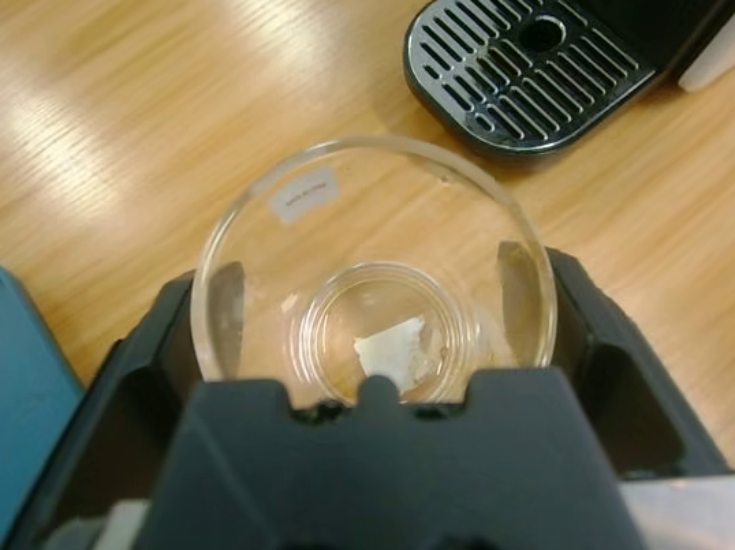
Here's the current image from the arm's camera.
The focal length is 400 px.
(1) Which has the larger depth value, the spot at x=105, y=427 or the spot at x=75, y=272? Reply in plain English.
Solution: Between the spot at x=105, y=427 and the spot at x=75, y=272, the one lying at greater depth is the spot at x=75, y=272.
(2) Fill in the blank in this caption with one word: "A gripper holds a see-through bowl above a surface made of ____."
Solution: Wood
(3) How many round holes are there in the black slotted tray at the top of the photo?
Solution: One
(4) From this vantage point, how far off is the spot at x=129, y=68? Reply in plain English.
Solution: The image puts the spot at x=129, y=68 at a depth of 20.6 cm.
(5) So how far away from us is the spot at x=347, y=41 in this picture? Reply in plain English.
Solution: The range from the camera to the spot at x=347, y=41 is 20.2 cm.
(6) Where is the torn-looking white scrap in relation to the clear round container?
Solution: The white scrap is seen through the bottom of the clear container, inside its circular base.
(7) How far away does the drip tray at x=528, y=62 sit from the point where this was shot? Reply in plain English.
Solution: In this image, the depth of the drip tray at x=528, y=62 is roughly 16.2 cm.
